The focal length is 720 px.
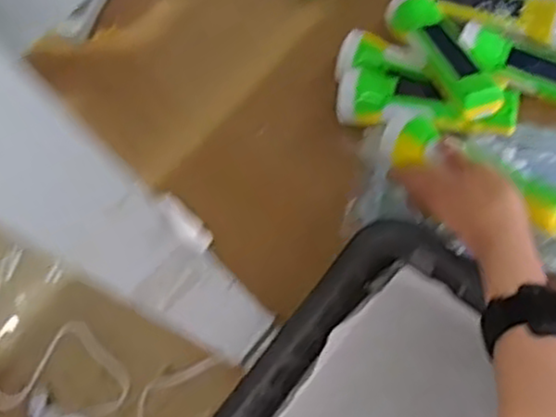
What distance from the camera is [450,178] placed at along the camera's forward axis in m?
0.517

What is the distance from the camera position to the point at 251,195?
2.390 feet

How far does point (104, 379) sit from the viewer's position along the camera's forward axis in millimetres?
710

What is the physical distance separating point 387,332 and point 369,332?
0.016 metres

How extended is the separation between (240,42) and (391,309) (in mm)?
349

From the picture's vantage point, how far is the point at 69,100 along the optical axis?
2.525 ft

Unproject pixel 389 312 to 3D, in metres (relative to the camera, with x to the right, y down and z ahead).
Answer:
(0.103, 0.091, 0.636)

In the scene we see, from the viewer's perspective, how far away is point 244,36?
0.801m

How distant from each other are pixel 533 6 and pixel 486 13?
0.163 ft

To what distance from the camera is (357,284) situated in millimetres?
629

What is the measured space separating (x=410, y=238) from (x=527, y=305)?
146mm

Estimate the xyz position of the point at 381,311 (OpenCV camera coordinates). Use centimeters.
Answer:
(9.5, 9.0, 63.7)

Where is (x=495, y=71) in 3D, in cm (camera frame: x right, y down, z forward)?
(21.9, -13.7, 68.7)

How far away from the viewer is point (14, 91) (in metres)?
0.212

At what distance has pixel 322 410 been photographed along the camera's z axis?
2.087ft

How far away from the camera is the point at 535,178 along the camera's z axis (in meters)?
0.643

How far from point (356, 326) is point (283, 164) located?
0.608ft
